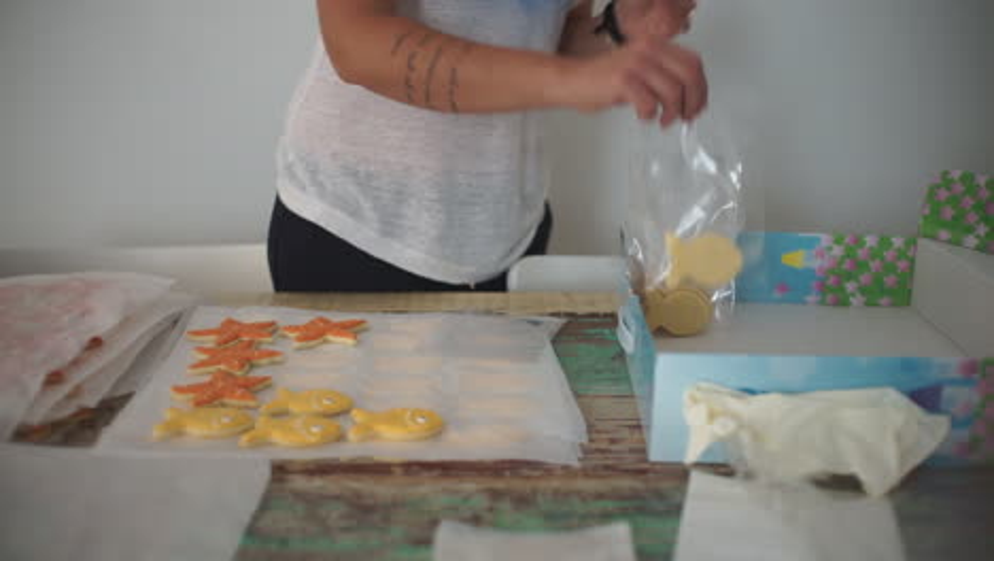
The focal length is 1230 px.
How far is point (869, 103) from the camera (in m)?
1.876
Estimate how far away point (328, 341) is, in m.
1.213
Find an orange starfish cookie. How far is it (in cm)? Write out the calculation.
Position in the image: (232, 358)
Edge pixels: (187, 368), (281, 353)
Span in pixels = √((281 - 187)² + (368 - 353)²) = 95 px
True span ≈ 8.8 cm
Depth = focal length · true span / span in pixels = 1230 · 8.8 / 95 = 113.9 cm
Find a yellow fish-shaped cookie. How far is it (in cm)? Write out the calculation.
Position in the image: (292, 432)
Edge pixels: (243, 434), (340, 428)
Span in pixels = √((340 - 243)² + (434 - 428)²) = 97 px
True span ≈ 8.1 cm
Depth = focal length · true span / span in pixels = 1230 · 8.1 / 97 = 102.7 cm
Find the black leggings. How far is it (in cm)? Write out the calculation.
Position in the image: (353, 264)
Edge pixels: (268, 256), (542, 253)
Span in pixels = √((542 - 268)² + (256 - 253)²) = 274 px
True span ≈ 30.9 cm
Depth = focal length · true span / span in pixels = 1230 · 30.9 / 274 = 138.7 cm
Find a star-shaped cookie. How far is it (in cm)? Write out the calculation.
Position in the image: (224, 392)
Edge pixels: (173, 394), (270, 381)
Span in pixels = √((270 - 173)² + (394 - 381)²) = 98 px
True span ≈ 8.7 cm
Depth = focal length · true span / span in pixels = 1230 · 8.7 / 98 = 109.2 cm
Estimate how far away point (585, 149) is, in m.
1.871
